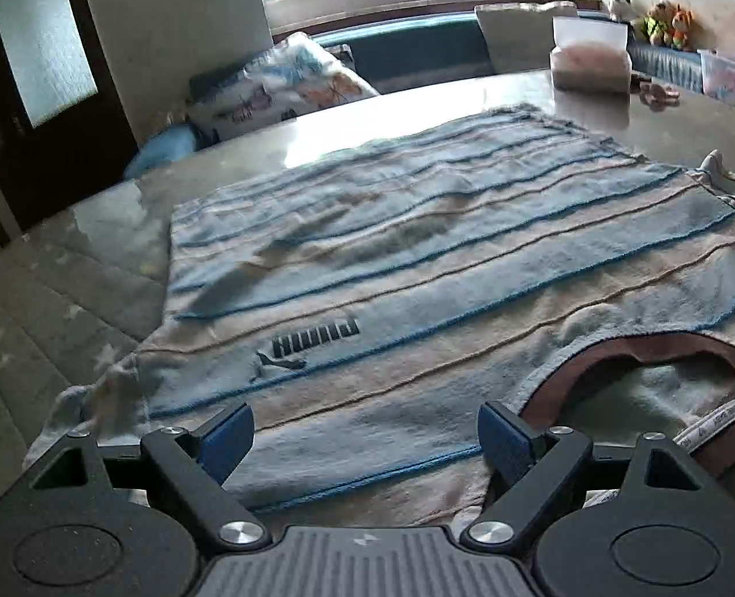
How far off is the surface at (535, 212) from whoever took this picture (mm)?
Maybe 279 mm.
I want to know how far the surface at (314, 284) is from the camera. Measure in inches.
10.2 in.
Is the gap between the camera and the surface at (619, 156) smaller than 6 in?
No
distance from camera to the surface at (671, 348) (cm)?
Approximately 16.2 cm.
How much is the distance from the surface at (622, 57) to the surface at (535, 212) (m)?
Roughly 0.438 m in a straight line.
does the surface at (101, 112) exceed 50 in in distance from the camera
Yes
